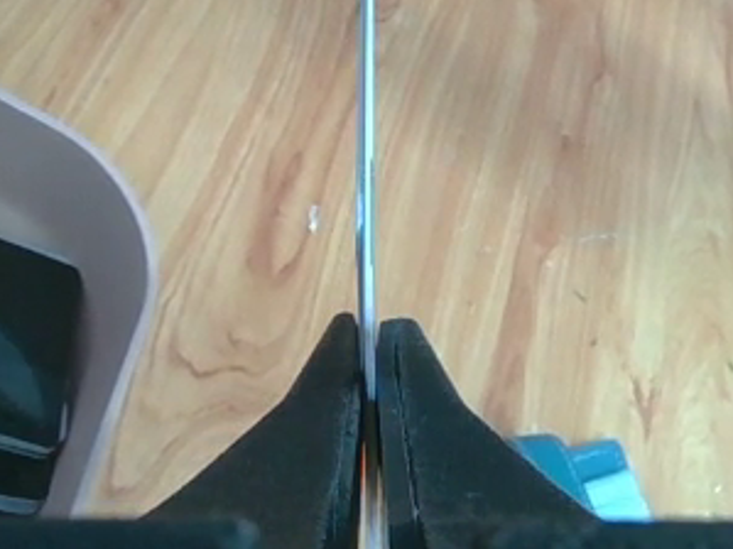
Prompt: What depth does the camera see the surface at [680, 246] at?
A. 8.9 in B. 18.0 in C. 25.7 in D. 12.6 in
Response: B

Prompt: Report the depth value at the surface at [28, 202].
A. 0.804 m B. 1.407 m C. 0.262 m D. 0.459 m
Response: C

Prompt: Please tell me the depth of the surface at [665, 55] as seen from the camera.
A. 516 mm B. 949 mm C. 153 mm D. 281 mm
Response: A

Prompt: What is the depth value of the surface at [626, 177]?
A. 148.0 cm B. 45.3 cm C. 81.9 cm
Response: B

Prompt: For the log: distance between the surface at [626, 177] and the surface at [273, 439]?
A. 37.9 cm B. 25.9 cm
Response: A

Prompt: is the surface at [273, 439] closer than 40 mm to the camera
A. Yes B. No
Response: B

